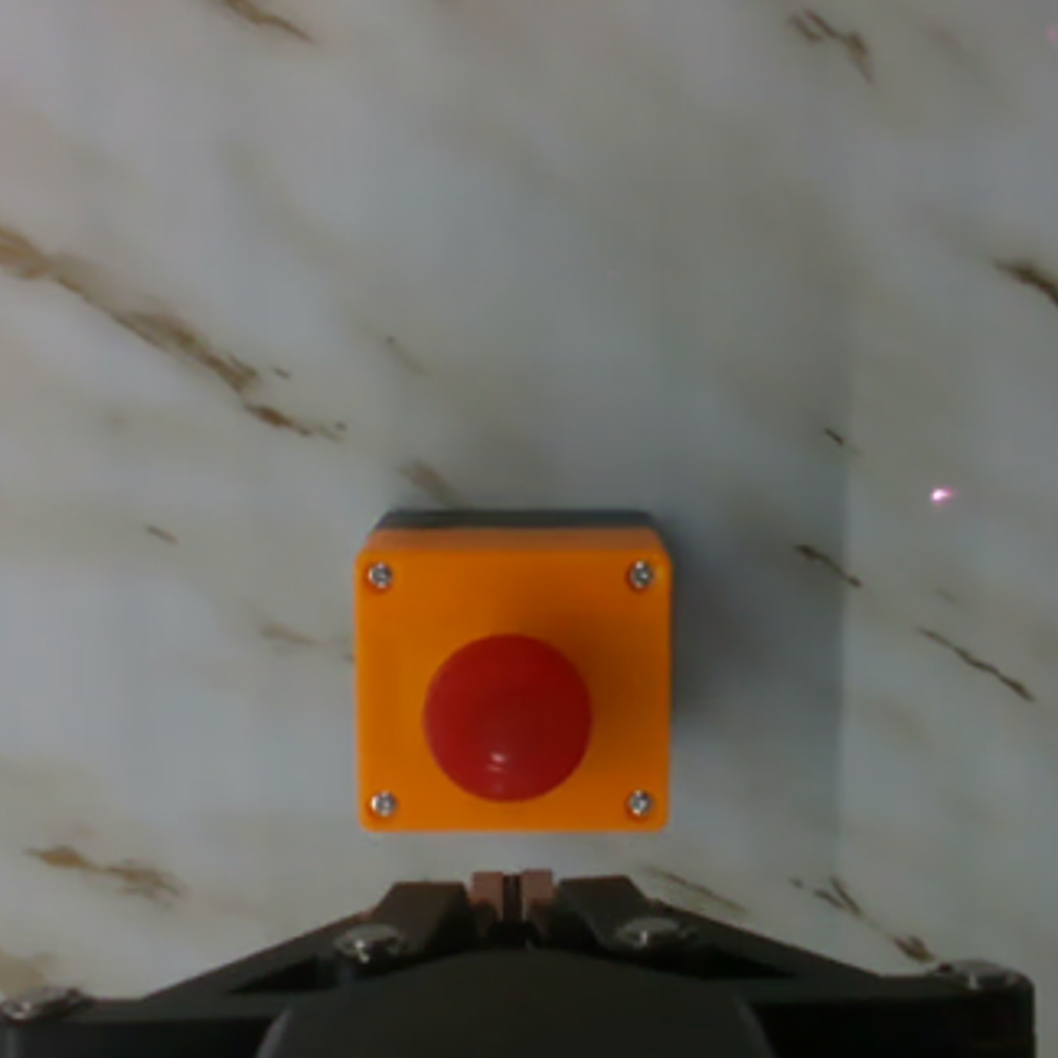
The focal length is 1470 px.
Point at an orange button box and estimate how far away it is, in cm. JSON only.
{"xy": [514, 677], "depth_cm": 33.8}
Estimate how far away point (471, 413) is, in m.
0.417
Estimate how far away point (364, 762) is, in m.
0.366
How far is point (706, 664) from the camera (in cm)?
42.8
